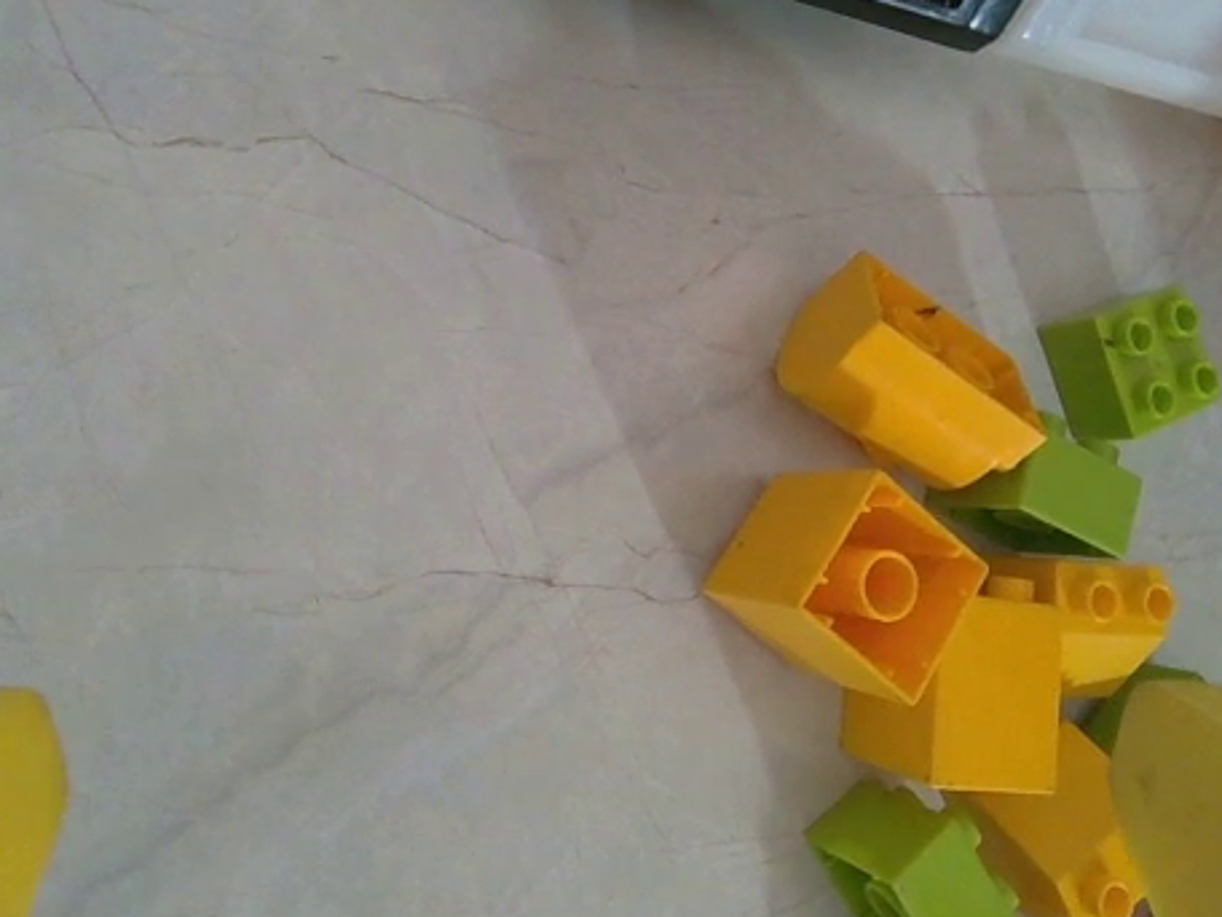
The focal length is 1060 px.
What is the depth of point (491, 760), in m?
0.208
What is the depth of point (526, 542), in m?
0.216
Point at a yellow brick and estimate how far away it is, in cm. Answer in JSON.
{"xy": [1118, 607], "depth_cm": 22.6}
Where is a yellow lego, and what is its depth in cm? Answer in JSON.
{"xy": [880, 360], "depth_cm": 21.2}
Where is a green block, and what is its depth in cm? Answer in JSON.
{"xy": [899, 856], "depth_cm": 20.5}
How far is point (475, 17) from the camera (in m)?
0.228
